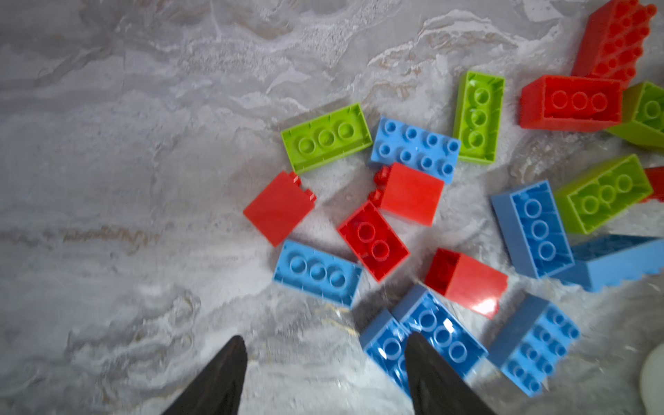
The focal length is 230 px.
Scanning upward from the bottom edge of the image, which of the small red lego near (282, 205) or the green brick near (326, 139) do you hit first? the small red lego
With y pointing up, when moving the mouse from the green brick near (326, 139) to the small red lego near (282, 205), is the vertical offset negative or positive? negative
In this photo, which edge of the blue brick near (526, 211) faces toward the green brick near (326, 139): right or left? left
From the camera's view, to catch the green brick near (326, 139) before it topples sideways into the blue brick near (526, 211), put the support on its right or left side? right
